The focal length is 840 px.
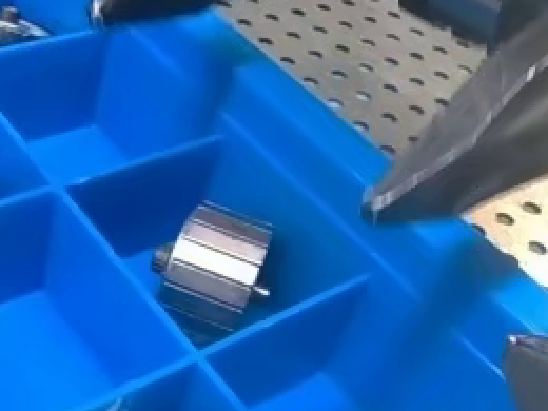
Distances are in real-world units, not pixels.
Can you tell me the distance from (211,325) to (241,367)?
0.86 inches

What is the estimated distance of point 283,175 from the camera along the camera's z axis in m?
0.219

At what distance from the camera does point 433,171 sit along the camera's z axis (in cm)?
14.7

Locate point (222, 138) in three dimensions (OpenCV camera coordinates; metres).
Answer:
(-0.015, -0.018, 0.231)

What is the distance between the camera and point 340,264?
212mm

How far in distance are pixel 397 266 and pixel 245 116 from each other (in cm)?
5.8

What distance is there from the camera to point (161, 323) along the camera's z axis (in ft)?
0.596

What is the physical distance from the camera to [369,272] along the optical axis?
8.07 inches

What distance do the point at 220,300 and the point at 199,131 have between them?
0.179 ft

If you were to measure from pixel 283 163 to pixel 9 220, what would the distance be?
7.1cm

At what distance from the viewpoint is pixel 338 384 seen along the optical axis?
217mm

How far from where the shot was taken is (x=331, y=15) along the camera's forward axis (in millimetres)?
432

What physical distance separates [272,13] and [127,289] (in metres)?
0.259

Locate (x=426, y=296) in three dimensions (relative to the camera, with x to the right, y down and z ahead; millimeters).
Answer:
(34, 21, 196)

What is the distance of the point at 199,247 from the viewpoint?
208 millimetres

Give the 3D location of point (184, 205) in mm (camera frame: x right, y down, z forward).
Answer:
(-26, 0, 234)

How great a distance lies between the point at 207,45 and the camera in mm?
232

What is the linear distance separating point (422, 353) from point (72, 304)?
86mm
